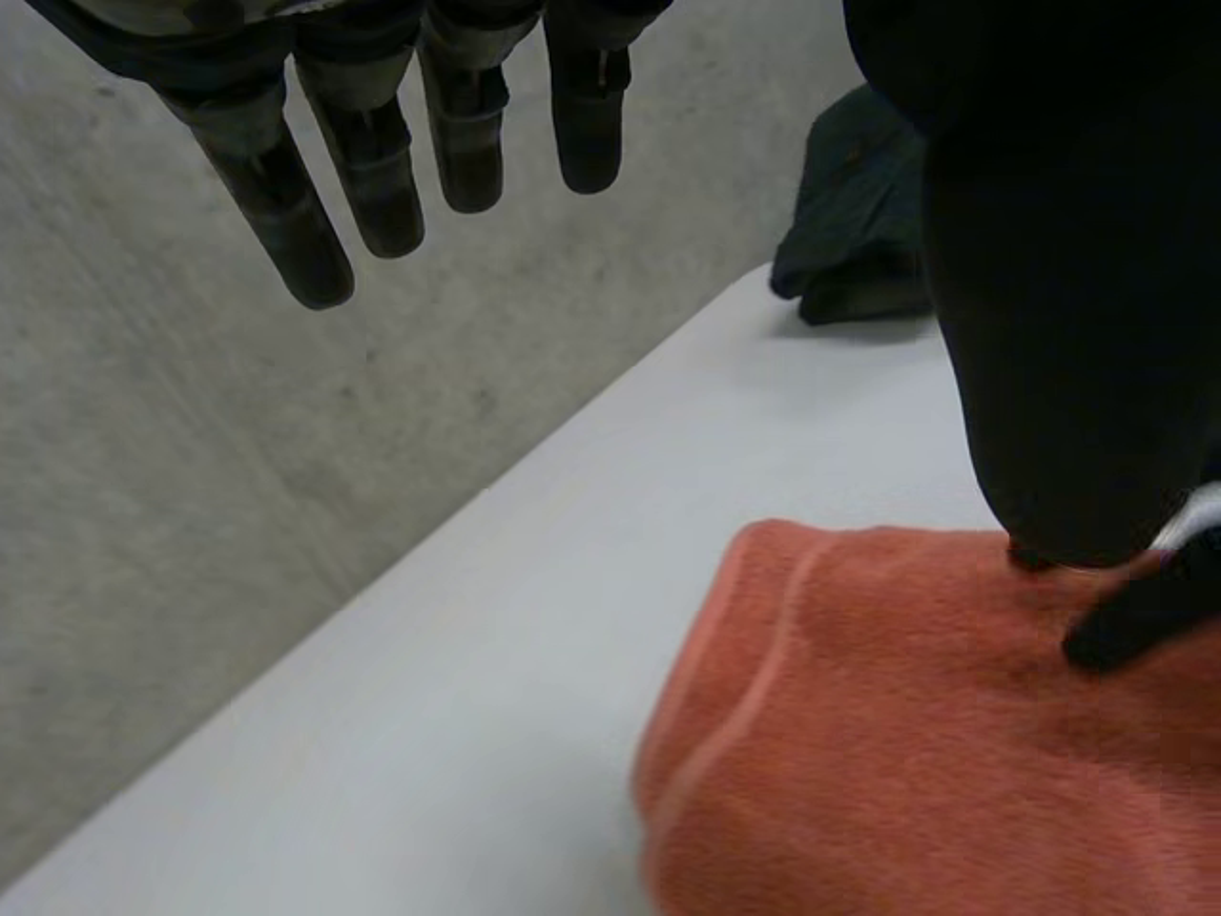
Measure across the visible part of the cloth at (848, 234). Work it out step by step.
Actual size ≈ 20.6 cm
Edge pixels: (845, 96), (850, 319)
Apparent size = sqrt((850 - 845)^2 + (319 - 96)^2) = 223 px
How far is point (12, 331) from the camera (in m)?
0.513
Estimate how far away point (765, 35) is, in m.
0.989
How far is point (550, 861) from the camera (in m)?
0.315
